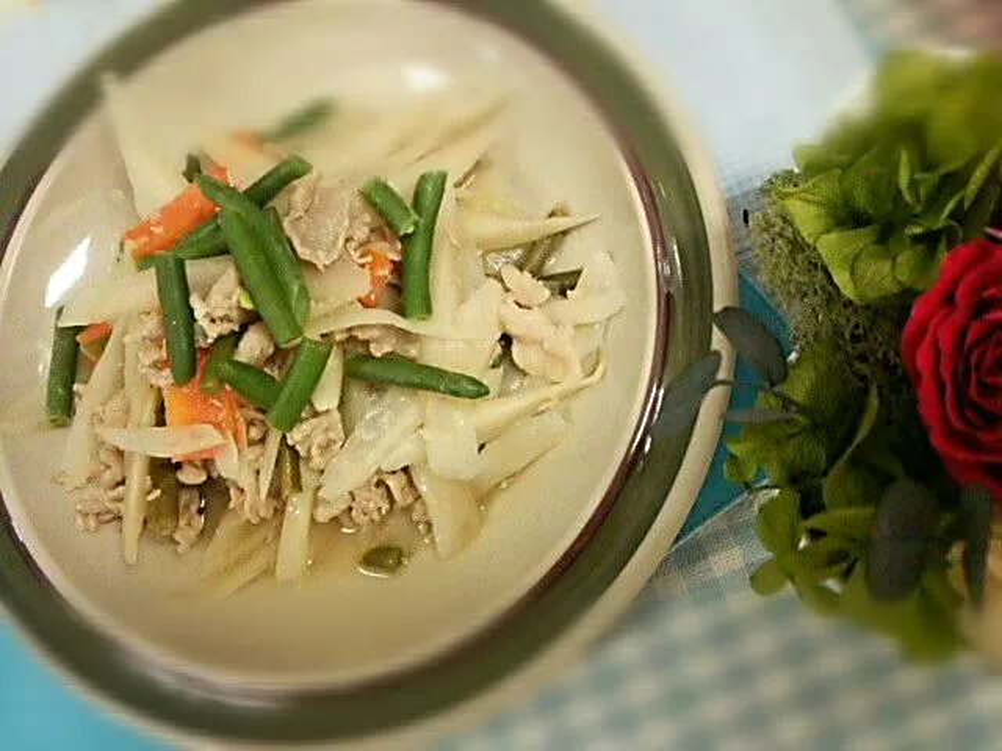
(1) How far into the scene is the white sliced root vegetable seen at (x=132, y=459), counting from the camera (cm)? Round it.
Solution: Approximately 44 cm
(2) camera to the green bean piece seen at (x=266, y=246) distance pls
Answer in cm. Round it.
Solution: Approximately 44 cm
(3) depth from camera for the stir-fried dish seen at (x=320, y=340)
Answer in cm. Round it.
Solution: Approximately 44 cm
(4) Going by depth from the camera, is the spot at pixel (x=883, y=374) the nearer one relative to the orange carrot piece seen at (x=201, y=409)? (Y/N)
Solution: Y
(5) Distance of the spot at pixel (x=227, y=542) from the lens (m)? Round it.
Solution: Approximately 0.44 m
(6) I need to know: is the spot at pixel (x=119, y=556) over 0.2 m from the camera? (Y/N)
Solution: Y
